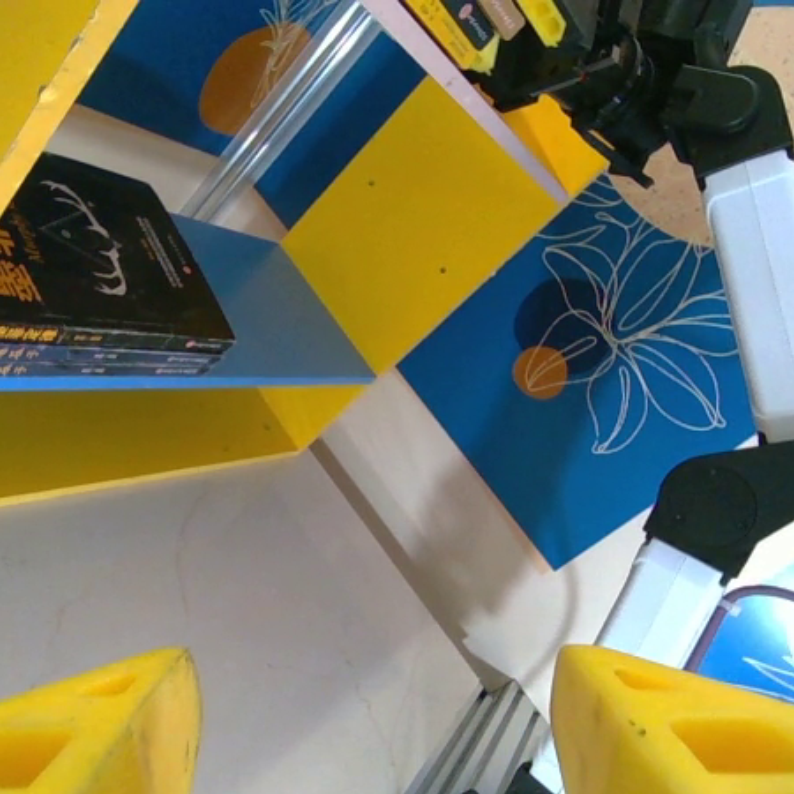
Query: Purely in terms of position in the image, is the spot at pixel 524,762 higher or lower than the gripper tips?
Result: Lower.
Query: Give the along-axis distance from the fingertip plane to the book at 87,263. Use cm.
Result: Approx. 33.7 cm.
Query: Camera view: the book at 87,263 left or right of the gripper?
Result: Left.
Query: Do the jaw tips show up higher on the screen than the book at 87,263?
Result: No.
